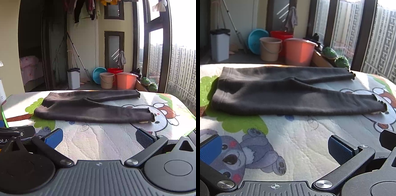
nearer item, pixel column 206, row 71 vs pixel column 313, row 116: pixel column 313, row 116
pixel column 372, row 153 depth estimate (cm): 9
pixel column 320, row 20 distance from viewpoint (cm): 216
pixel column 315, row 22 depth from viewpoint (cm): 226
